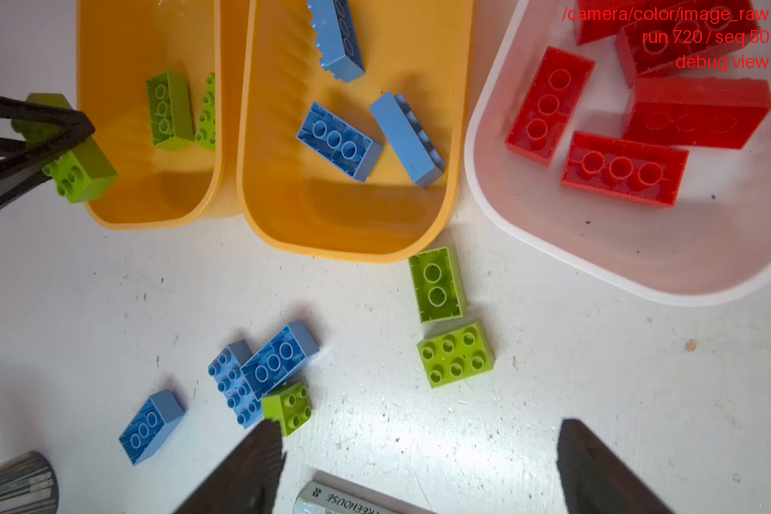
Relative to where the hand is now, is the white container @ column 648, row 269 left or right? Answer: Right.
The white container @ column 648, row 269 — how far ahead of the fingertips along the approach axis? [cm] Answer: 13.7 cm.
